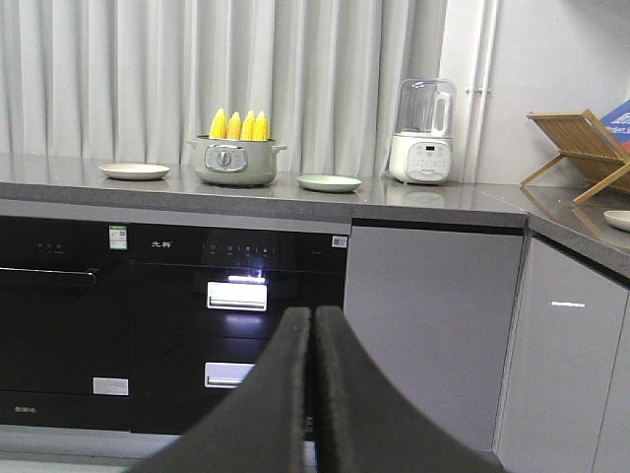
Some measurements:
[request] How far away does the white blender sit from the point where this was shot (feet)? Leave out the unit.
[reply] 5.6
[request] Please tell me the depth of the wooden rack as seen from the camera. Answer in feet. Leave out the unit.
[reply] 5.2
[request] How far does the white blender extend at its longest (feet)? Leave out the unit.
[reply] 1.2
